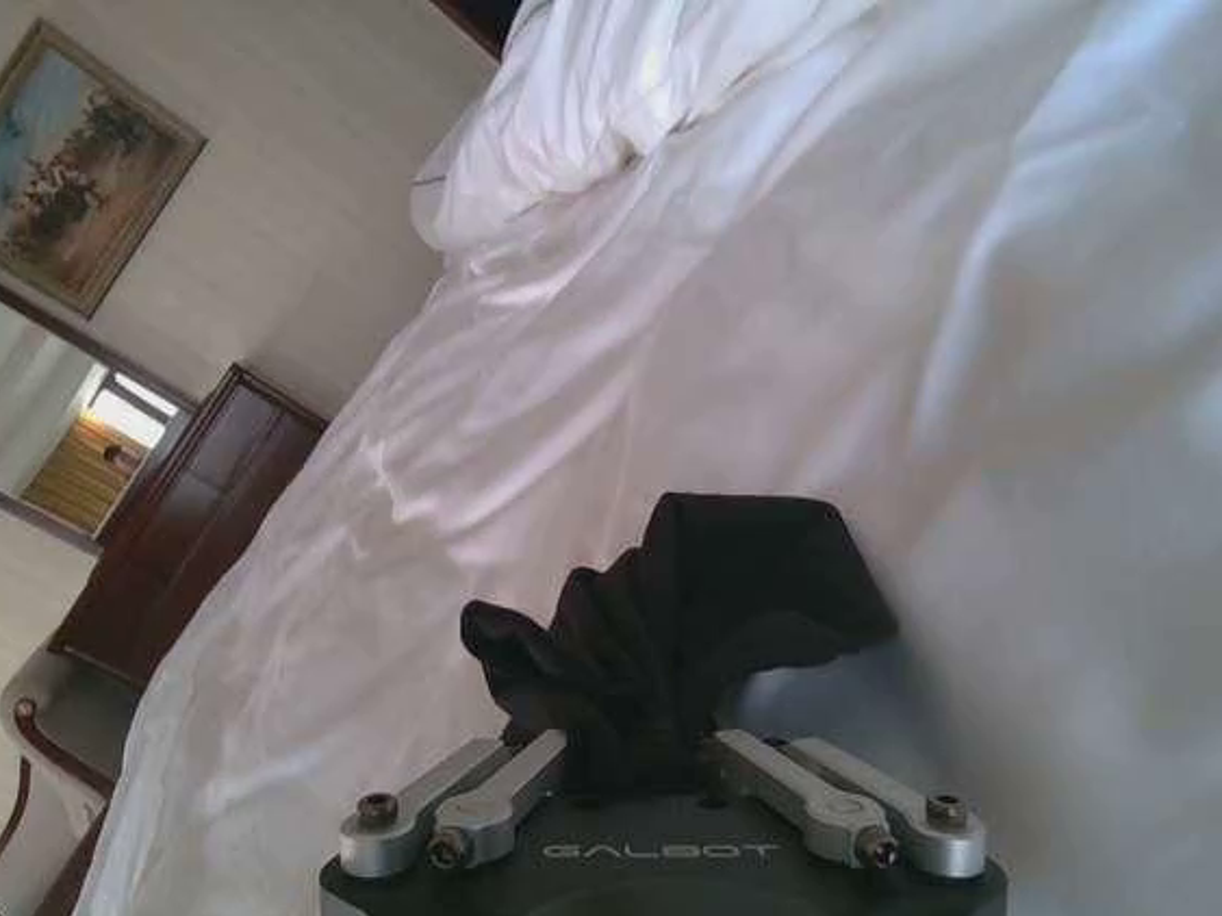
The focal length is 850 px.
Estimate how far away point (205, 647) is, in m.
1.16
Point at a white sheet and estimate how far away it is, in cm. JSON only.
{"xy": [958, 287], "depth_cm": 24.1}
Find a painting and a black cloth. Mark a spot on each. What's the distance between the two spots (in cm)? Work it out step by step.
Painting: at (66, 163), depth ≈ 297.4 cm
Black cloth: at (736, 587), depth ≈ 21.7 cm
Difference across the image ≈ 229.6 cm
Depth difference = 297.4 − 21.7 = 275.7 cm
Straight-line distance = √(difference across the image² + depth difference²) = √(229.6² + 275.7²) = 358.8 cm
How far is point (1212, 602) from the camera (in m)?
0.15
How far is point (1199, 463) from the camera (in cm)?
16.5
